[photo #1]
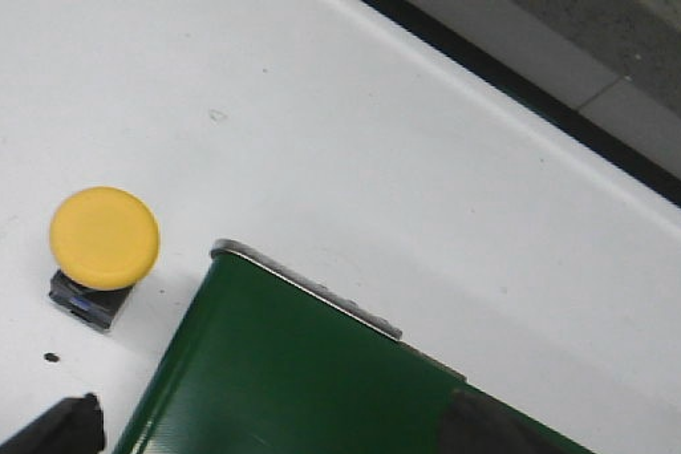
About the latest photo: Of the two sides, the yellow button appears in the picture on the left.
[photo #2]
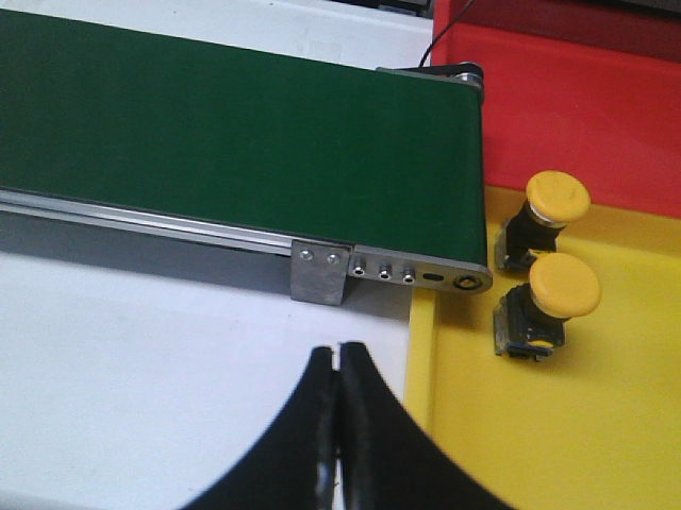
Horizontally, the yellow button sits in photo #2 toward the right.
